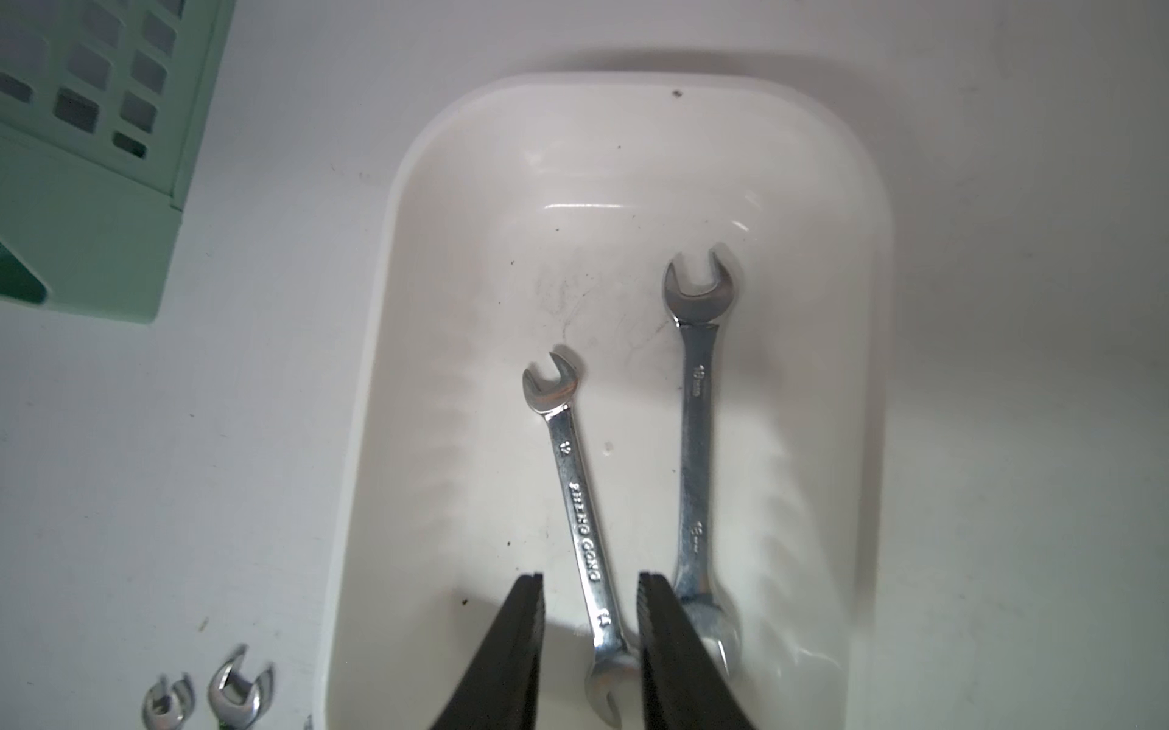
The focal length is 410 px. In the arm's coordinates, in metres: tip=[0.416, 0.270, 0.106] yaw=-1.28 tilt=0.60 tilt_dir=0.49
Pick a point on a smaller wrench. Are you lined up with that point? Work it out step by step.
Smaller wrench: pixel (577, 505)
Going straight down, the gripper lands at: (612, 509)
Offset right in the image ≈ -0.015 m
Offset up in the image ≈ 0.001 m
Image right, in the arm's axes = (cos(yaw), sin(yaw)) = (cos(-1.28), sin(-1.28)) = (0.287, -0.958)
Image up, in the arm's axes = (-sin(yaw), cos(yaw)) = (0.958, 0.287)
Move = offset right × image right + offset up × image up = -0.015 × (0.287, -0.958) + 0.001 × (0.958, 0.287) = (-0.003, 0.015) m
Target = tip + move = (0.416, 0.270) + (-0.003, 0.015) = (0.413, 0.285) m
Length of the move = √((-0.003)² + 0.015²) = 0.015 m
Lined up (within 0.02 m)? 0.015 < 0.02, so yes
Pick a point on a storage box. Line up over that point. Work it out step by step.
Storage box: pixel (570, 253)
Going straight down, the gripper lands at: (612, 509)
Offset right in the image ≈ -0.019 m
Offset up in the image ≈ 0.111 m
Image right, in the arm's axes = (cos(yaw), sin(yaw)) = (cos(-1.28), sin(-1.28)) = (0.287, -0.958)
Image up, in the arm's axes = (-sin(yaw), cos(yaw)) = (0.958, 0.287)
Move = offset right × image right + offset up × image up = -0.019 × (0.287, -0.958) + 0.111 × (0.958, 0.287) = (0.101, 0.050) m
Target = tip + move = (0.416, 0.270) + (0.101, 0.050) = (0.517, 0.320) m
Length of the move = √(0.101² + 0.050²) = 0.113 m
Lined up already (within 0.02 m)? 0.113 ≥ 0.02, so no
